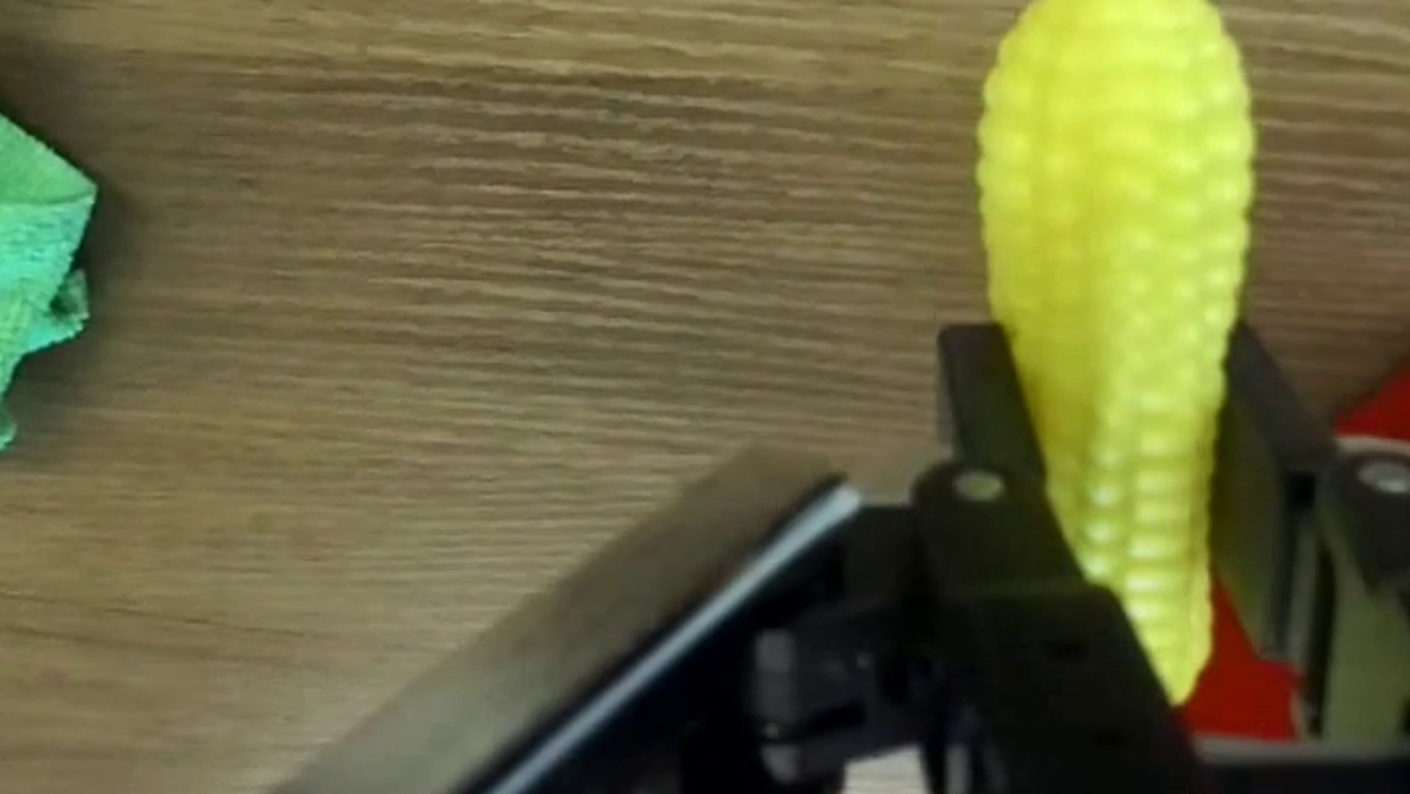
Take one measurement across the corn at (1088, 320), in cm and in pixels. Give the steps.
True size ≈ 2.5 cm
Edge pixels: (995, 316), (1232, 327)
Apparent size = √((1232 − 995)² + (327 − 316)²) = 237 px
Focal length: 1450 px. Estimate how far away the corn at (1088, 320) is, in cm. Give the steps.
Distance from the camera = focal length × true size ÷ apparent size = 1450 × 2.5 ÷ 237 = 15.3 cm
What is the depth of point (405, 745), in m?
0.09
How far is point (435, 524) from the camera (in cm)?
29.7
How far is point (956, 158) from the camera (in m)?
0.27
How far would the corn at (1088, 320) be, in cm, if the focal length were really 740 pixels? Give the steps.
Distance from the camera = focal length × true size ÷ apparent size = 740 × 2.5 ÷ 237 = 7.8 cm
